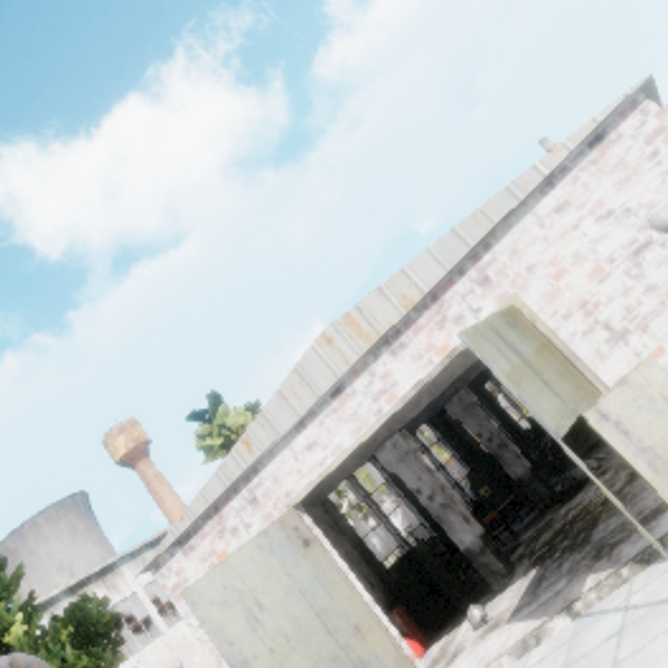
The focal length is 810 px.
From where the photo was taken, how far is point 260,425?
1519 centimetres

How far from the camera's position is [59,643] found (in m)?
17.7

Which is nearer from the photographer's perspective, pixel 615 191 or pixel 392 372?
pixel 615 191

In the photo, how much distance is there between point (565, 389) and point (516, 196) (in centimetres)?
303

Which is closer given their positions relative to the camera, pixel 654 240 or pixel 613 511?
pixel 654 240

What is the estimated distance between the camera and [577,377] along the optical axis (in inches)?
507

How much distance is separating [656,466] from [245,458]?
23.1ft

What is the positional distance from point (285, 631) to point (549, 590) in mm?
4919

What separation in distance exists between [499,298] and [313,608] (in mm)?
6021

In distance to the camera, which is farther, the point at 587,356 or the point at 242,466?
the point at 242,466

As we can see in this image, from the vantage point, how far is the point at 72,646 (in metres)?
18.0

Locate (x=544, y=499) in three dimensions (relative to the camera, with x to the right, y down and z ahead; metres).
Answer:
(5.92, 4.53, 25.27)

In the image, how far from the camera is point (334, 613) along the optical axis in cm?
1456

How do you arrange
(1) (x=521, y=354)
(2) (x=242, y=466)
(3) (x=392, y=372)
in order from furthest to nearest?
1. (2) (x=242, y=466)
2. (3) (x=392, y=372)
3. (1) (x=521, y=354)

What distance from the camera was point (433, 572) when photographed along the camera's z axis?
68.9 ft

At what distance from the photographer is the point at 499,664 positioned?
14145 mm

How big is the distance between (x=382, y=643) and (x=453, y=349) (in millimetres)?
5134

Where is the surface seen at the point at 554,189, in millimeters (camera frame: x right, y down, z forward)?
(3376, -2338, 12892)

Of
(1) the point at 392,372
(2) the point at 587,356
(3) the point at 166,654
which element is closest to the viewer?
(2) the point at 587,356

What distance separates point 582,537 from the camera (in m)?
17.5

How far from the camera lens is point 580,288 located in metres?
13.0

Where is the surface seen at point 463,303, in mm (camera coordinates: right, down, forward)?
(2053, -598, 13688)

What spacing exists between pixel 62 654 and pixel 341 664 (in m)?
6.97
